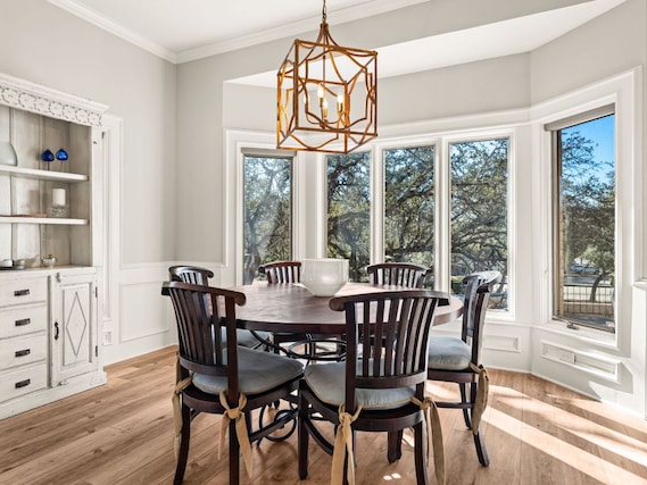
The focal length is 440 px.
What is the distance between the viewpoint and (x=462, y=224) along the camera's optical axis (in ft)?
13.6

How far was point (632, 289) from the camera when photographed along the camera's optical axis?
2.97 m

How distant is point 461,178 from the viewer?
4.15 meters

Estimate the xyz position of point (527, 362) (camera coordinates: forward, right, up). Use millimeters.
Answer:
(3817, 1779, -1054)

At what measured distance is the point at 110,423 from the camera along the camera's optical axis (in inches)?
108

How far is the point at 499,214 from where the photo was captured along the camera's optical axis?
13.1ft

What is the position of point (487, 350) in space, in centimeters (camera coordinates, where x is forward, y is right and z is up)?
(399, 150, -99)

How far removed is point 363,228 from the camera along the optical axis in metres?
4.57

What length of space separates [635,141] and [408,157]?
6.22ft

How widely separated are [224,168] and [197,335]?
113 inches

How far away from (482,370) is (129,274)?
338cm

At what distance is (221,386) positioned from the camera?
1913mm

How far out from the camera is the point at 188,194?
4.67m

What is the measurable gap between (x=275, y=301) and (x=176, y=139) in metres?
3.07

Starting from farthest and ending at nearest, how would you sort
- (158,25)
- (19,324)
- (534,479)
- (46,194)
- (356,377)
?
(158,25), (46,194), (19,324), (534,479), (356,377)

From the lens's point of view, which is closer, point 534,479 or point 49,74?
point 534,479

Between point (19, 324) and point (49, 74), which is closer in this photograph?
point (19, 324)

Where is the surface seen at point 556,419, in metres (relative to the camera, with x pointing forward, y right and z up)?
(2.84, 1.51, -1.15)

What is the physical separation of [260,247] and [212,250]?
514 millimetres

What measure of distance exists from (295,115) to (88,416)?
236 centimetres

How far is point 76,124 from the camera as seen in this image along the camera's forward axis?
3454 mm

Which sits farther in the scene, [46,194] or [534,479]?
[46,194]

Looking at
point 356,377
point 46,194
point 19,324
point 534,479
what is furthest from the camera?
point 46,194
